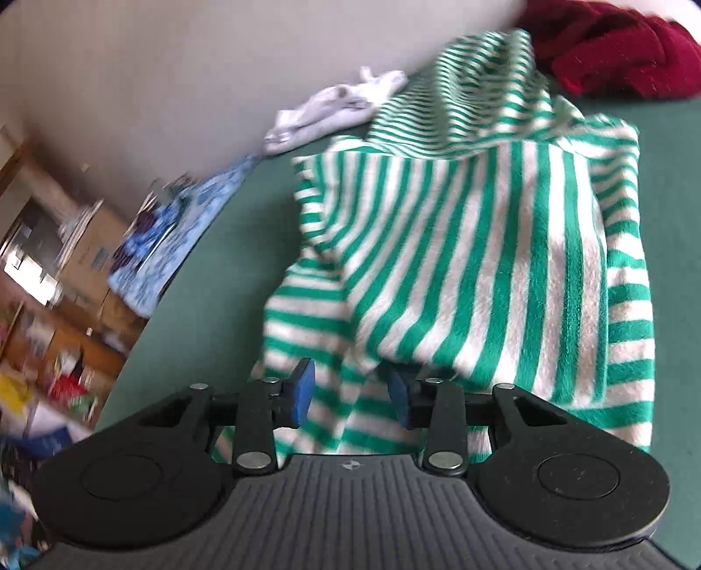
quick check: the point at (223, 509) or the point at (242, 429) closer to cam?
The point at (223, 509)
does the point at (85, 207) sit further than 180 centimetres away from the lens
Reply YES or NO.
NO
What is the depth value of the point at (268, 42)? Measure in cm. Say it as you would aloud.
Forty-eight centimetres
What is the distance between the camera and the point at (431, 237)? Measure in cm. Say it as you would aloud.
Eighteen centimetres
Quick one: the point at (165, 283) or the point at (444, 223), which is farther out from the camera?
The point at (165, 283)
